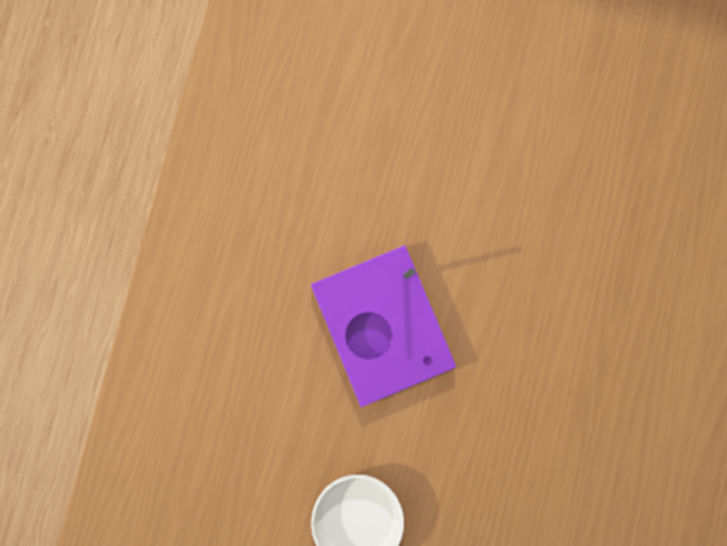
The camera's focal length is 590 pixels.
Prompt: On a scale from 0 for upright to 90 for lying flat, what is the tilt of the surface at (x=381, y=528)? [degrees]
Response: 89

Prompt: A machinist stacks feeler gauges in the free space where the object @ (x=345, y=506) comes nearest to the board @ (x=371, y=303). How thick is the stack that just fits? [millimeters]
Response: 45

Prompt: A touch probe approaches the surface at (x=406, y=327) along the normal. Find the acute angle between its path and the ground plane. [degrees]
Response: 90

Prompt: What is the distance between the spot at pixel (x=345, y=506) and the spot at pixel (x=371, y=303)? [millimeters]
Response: 142

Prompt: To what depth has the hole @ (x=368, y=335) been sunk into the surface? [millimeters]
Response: 10

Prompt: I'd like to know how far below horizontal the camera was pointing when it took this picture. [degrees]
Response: 86

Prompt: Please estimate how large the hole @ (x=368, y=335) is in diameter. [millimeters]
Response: 33

